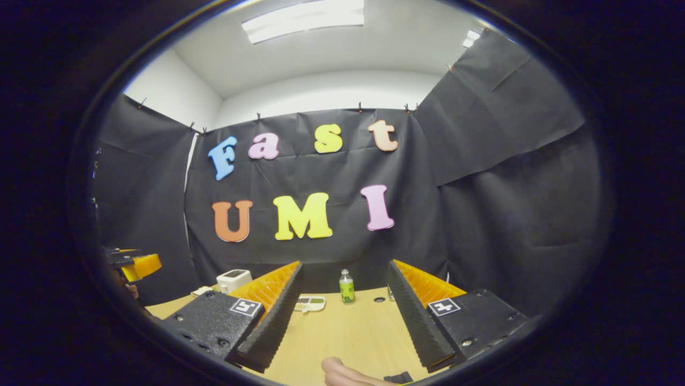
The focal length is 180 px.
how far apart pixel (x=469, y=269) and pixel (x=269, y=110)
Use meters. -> I get 2.907 m.
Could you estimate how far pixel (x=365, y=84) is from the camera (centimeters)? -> Close to 219.2 cm.
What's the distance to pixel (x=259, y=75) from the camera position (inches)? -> Its depth is about 79.7 in.
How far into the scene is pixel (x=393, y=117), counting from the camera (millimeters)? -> Roughly 1304 mm from the viewpoint.
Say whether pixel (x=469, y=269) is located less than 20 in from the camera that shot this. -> Nope
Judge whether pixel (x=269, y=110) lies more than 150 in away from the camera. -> Nope
